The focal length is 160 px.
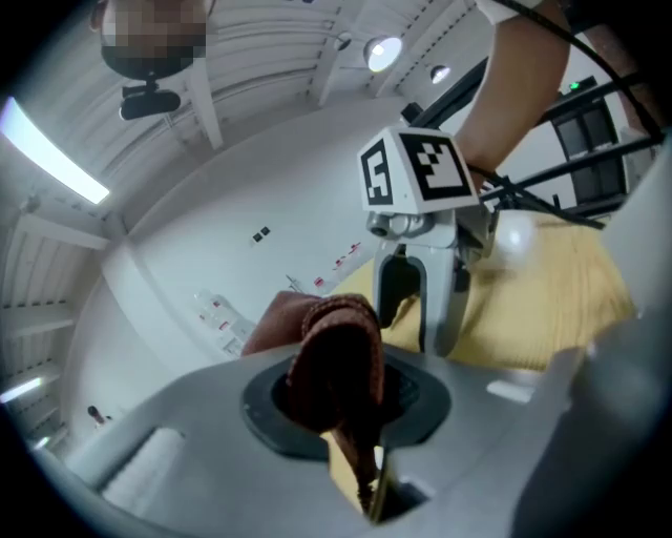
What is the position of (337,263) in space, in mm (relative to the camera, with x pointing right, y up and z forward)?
(-1, 17, 1818)

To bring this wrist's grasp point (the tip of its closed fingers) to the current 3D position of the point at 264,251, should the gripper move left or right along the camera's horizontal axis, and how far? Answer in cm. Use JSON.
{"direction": "left", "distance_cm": 80.4}

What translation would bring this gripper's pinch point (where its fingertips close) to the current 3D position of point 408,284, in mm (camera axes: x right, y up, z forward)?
(79, 30, 72)

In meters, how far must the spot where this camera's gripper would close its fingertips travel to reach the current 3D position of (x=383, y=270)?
0.093

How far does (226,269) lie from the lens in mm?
1462

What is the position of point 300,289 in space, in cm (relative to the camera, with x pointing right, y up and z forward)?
(-41.4, -27.9, 173.9)

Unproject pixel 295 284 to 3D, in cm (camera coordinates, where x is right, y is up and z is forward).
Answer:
(-46.9, -21.8, 172.2)

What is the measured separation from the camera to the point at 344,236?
1951 mm

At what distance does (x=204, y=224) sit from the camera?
54.41 inches

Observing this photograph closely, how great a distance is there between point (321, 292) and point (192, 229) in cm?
157.7

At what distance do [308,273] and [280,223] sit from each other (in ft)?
2.134

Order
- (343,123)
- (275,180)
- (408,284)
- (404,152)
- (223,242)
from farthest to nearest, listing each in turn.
(343,123), (275,180), (223,242), (408,284), (404,152)

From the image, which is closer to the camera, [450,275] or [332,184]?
[450,275]

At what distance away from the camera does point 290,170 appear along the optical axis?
1749mm

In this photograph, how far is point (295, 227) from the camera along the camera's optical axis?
1.751 m

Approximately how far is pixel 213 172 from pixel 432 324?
90.16 inches

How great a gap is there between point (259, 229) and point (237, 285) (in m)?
0.644

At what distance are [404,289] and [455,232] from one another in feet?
0.373

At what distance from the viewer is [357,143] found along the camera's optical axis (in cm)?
212.6

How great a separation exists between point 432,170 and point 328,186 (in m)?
2.071

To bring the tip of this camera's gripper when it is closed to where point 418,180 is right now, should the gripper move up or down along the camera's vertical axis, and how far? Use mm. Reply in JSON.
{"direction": "up", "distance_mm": 101}

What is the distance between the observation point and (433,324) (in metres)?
0.100

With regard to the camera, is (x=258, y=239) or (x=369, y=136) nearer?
(x=258, y=239)

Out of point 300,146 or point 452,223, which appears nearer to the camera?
point 452,223

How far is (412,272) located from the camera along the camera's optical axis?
0.175m

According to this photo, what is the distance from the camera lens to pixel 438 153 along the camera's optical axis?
7.9 cm

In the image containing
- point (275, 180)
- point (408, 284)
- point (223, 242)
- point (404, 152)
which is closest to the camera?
point (404, 152)
